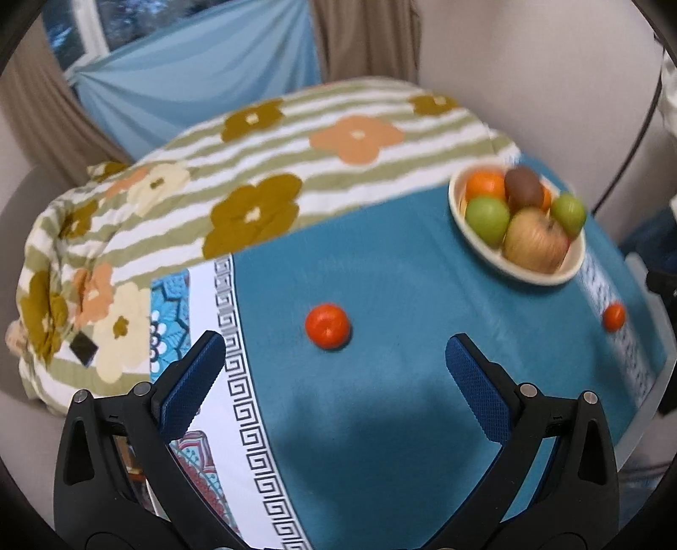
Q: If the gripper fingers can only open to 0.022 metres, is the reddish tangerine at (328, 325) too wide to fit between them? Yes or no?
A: Yes
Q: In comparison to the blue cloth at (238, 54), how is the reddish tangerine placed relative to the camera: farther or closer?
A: closer
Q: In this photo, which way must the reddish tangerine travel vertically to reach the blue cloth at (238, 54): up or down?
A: up
